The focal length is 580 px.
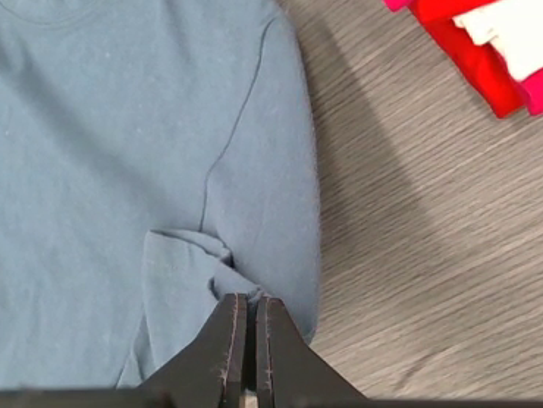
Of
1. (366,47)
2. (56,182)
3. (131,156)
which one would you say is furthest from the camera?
(56,182)

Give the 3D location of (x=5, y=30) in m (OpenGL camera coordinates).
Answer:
(-0.181, 0.118, -0.394)

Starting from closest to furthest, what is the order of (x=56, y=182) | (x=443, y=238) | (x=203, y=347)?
(x=203, y=347) < (x=443, y=238) < (x=56, y=182)

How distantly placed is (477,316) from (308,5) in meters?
0.166

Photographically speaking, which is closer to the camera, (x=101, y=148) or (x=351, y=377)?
(x=351, y=377)

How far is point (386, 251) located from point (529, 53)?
4.04 inches

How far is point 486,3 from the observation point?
193 mm

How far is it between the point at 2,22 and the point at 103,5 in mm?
93

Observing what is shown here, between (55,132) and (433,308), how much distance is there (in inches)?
9.99

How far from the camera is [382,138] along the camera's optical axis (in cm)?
26.3

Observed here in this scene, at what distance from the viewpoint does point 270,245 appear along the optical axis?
0.286 meters

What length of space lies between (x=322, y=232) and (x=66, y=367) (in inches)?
7.33

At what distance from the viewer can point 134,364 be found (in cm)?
31.6

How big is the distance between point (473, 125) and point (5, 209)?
29.8 centimetres

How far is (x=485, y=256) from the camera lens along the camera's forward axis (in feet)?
0.780

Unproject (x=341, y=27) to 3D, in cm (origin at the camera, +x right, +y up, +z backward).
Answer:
(3.3, 8.3, -27.8)

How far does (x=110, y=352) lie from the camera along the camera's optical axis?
0.328 m

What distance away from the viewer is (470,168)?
9.61 inches

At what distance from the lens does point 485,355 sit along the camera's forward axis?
0.234 metres

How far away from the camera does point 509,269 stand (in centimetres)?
23.3

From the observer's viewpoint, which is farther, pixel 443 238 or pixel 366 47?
pixel 366 47

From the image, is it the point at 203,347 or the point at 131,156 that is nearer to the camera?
the point at 203,347

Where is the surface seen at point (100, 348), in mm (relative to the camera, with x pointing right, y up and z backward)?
(-101, -85, -332)
